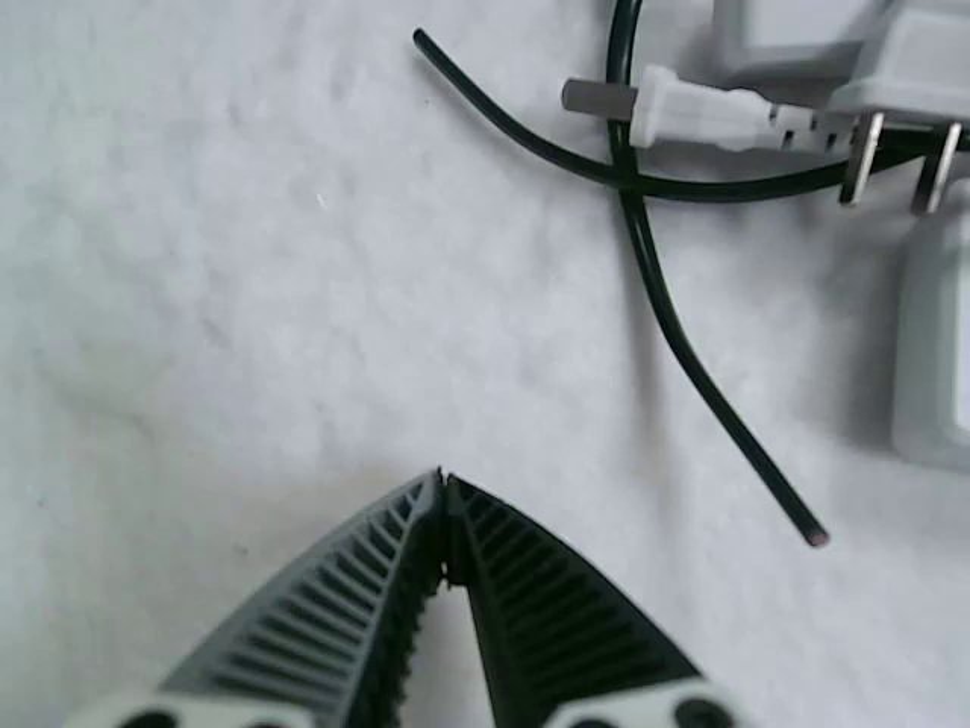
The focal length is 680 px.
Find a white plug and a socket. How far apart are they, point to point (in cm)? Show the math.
White plug: at (705, 114), depth ≈ 12.6 cm
Socket: at (932, 349), depth ≈ 12.1 cm
Difference in the image plane ≈ 5.8 cm
Depth difference = 12.6 − 12.1 = 0.5 cm
Distance = √(difference in the image plane² + depth difference²) = √(5.8² + 0.5²) = 5.8 cm
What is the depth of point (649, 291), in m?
0.138
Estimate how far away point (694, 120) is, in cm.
12.6
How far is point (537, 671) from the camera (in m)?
0.084
